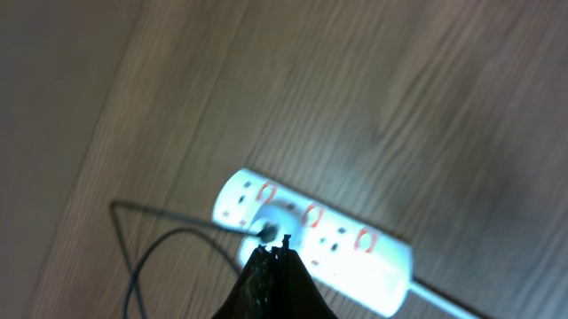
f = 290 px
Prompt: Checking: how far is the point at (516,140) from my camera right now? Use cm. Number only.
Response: 25.3

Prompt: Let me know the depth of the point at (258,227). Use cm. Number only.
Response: 26.6

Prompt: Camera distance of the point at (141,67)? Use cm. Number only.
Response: 41.6

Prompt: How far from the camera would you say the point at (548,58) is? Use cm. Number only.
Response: 25.1

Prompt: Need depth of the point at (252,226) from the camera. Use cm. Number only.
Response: 27.1

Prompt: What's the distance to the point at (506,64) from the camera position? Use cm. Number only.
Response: 26.1

